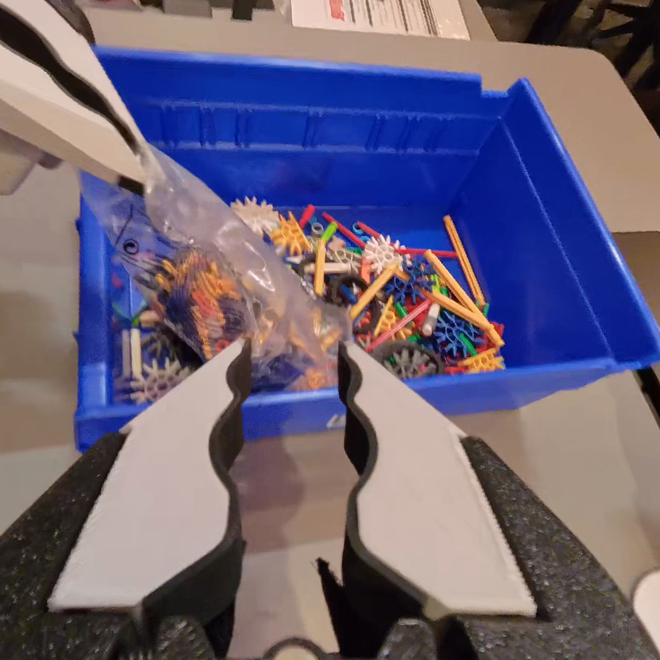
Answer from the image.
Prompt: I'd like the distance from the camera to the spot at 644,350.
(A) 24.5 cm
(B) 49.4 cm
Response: (A) 24.5 cm

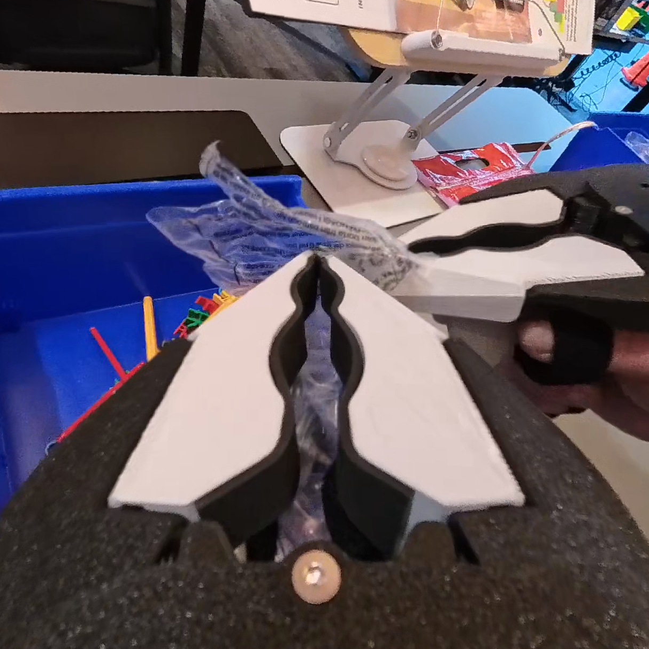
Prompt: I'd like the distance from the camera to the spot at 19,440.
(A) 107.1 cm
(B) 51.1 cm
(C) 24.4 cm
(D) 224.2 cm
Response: (C) 24.4 cm

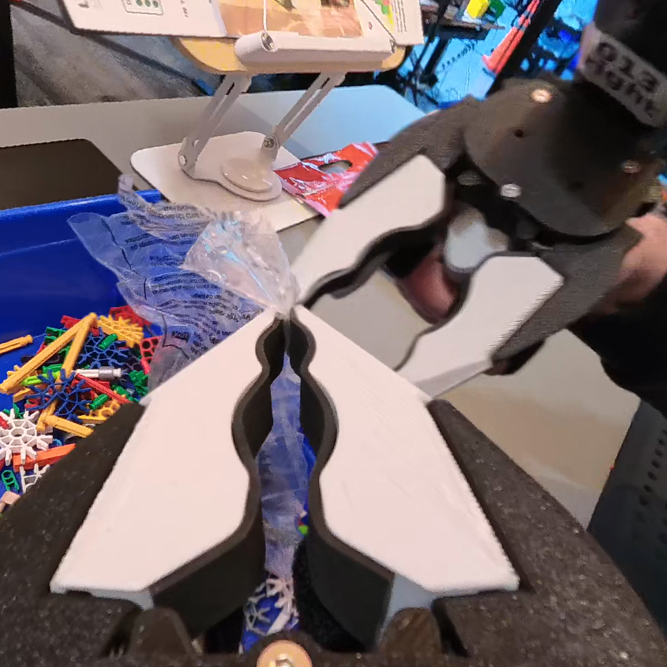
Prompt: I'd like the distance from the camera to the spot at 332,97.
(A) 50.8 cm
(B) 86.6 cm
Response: (B) 86.6 cm

